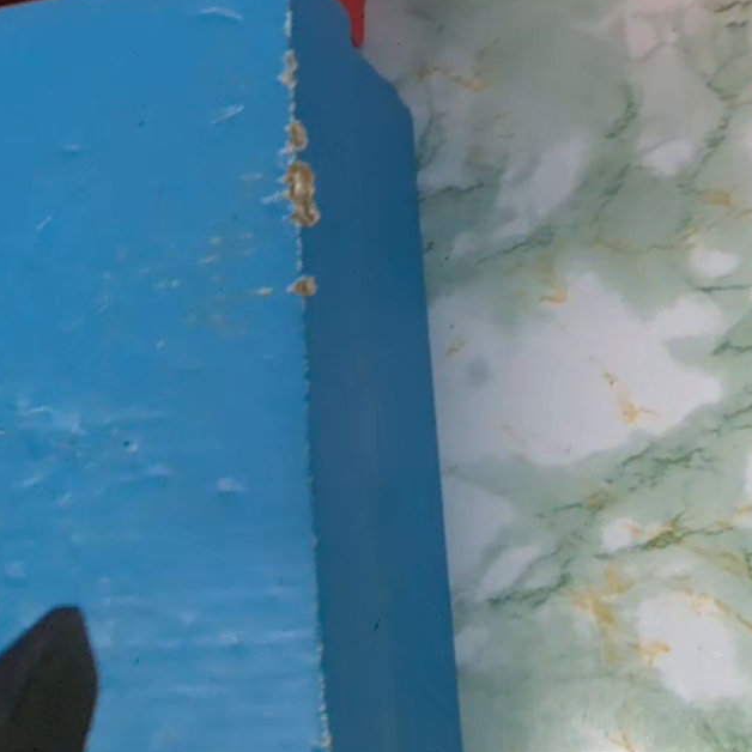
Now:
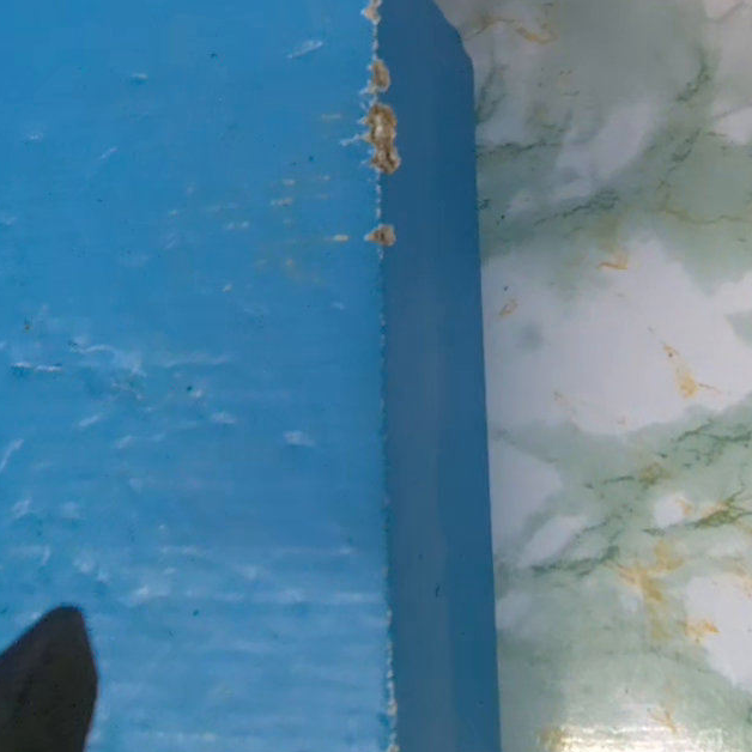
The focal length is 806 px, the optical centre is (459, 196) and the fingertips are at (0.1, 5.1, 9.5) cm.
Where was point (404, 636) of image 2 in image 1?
[338, 670]
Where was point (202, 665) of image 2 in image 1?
[144, 712]
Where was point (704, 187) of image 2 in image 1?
[636, 218]
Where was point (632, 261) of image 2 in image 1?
[571, 294]
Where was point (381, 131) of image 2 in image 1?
[300, 187]
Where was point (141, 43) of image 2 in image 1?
[73, 117]
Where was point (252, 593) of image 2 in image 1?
[190, 638]
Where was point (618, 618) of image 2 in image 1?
[573, 644]
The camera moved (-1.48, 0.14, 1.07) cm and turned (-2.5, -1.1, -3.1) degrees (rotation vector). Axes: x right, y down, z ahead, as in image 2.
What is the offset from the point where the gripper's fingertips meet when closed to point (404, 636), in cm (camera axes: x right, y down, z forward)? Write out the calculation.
Same point in image 1: (338, 670)
Lens distortion: small
Corrected for the turn = (338, 670) rotated by (2.5, 1.1, 3.1) degrees = (333, 616)
Parallax in x = 333 - 404 = -71 px
Pixels from centre = 333 - 459 = -126 px
Depth = (focal length · move right - pixels from centre · move ahead) / parallax = (806 · (-1.48) - (-126) · 1.07) / (-71) = (-1192.88 - (-134.82)) / (-71) = -1058.06 / (-71) = 14.9 cm
Right of the camera ≈ -1.0 cm
Down from the camera ≈ 7.6 cm
Offset = (right, down, depth) - fingertips = (-1.0, 7.6, 14.9) - (0.1, 5.1, 9.5) = (-1.1, 2.5, 5.4) cm
Is that point where the fingertips would close? no
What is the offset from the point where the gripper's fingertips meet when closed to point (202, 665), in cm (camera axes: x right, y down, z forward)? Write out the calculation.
Same point in image 1: (144, 712)
Lens distortion: small
Corrected for the turn = (144, 712) rotated by (2.5, 1.1, 3.1) degrees = (144, 644)
Parallax in x = 144 - 202 = -58 px
Pixels from centre = 144 - 459 = -315 px
Depth = (focal length · move right - pixels from centre · move ahead) / parallax = (806 · (-1.48) - (-315) · 1.07) / (-58) = (-1192.88 - (-337.05)) / (-58) = -855.83 / (-58) = 14.8 cm
Right of the camera ≈ -4.7 cm
Down from the camera ≈ 8.1 cm
Offset = (right, down, depth) - fingertips = (-4.7, 8.1, 14.8) - (0.1, 5.1, 9.5) = (-4.8, 3.0, 5.3) cm
Is that point where the fingertips would close? no
